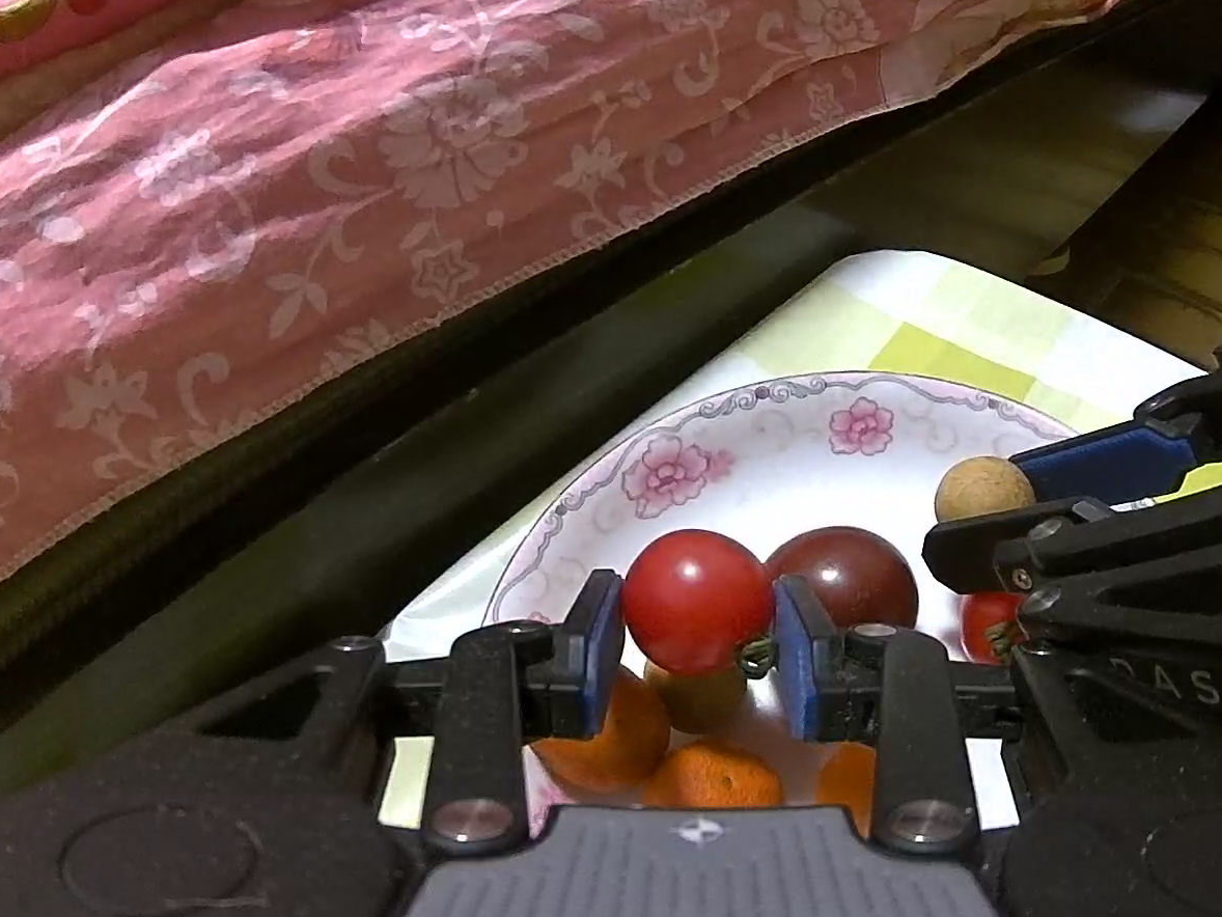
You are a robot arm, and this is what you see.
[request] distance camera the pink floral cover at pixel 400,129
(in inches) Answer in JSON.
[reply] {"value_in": 7.5}
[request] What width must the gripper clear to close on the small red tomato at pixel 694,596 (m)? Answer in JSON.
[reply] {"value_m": 0.027}
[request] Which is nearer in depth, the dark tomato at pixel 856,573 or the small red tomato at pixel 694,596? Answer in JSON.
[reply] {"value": "small red tomato"}
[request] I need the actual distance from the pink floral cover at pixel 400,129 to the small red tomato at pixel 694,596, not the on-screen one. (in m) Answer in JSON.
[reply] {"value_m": 0.147}
